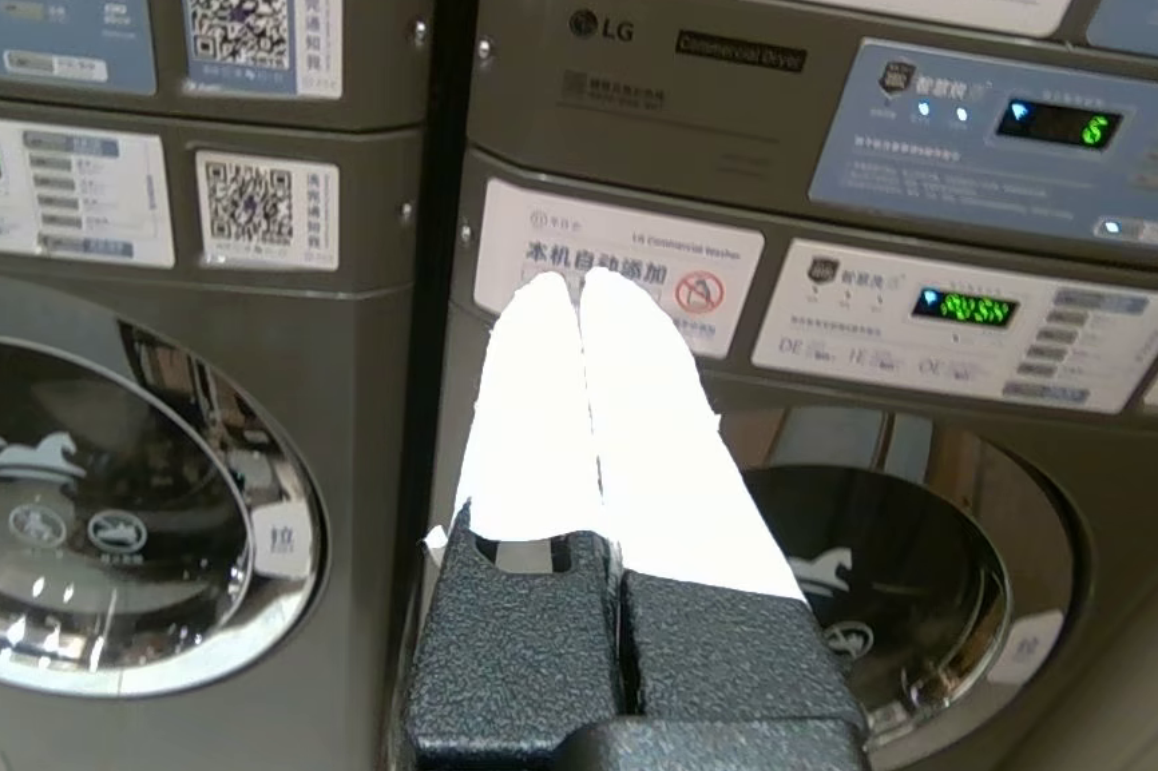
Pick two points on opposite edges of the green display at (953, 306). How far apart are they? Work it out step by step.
Physical size ≈ 6.7 cm
Opposite edges: (917, 301), (1012, 315)
Size in the image = sqrt((1012 - 917)^2 + (315 - 301)^2) = 96 px
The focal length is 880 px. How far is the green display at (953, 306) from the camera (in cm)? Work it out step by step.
Depth = focal length * physical size / size in the image = 880 * 6.7 / 96 = 61.4 cm
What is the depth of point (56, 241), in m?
0.635
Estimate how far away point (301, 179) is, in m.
0.614
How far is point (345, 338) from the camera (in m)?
0.698
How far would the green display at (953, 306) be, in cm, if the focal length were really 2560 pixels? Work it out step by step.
Depth = focal length * physical size / size in the image = 2560 * 6.7 / 96 = 178.7 cm
